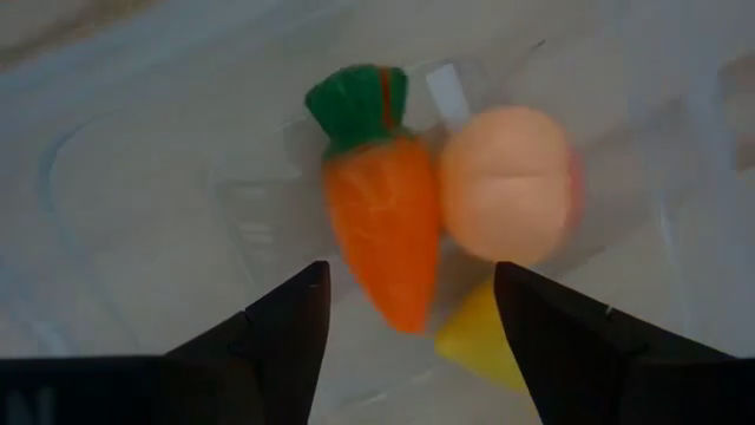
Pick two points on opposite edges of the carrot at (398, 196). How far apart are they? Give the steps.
True size ≈ 3.6 cm
Endpoints: (329, 211), (437, 188)
Size in pixels = sqrt((437 - 329)^2 + (211 - 188)^2) = 110 px
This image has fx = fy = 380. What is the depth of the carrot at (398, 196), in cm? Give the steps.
Depth = focal length * true size / size in pixels = 380 * 3.6 / 110 = 12.4 cm
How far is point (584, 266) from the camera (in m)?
0.18
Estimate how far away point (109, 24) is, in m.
0.13
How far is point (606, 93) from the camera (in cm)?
16.3
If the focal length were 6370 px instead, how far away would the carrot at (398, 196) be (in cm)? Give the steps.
Depth = focal length * true size / size in pixels = 6370 * 3.6 / 110 = 208.5 cm
